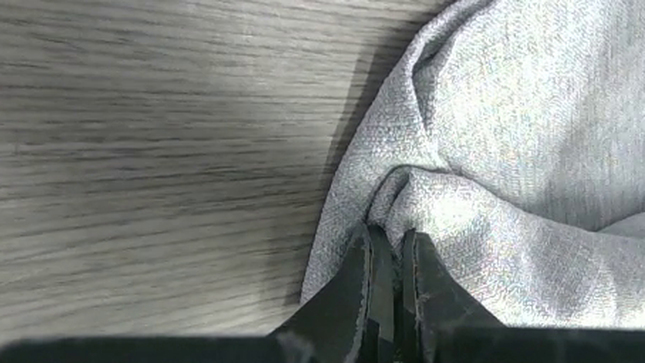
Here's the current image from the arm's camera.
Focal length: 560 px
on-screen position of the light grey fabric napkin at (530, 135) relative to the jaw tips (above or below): above
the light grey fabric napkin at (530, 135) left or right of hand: right
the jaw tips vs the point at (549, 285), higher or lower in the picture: higher
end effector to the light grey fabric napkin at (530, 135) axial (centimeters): 4
